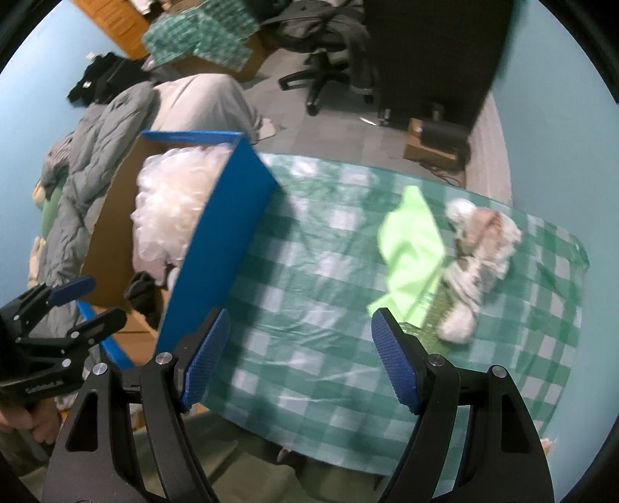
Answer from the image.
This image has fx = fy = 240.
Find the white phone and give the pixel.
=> Not in this picture
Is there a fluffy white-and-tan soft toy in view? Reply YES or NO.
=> YES
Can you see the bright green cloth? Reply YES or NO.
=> YES
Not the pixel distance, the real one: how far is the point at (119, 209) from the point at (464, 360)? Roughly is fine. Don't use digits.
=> Five hundred forty-five millimetres
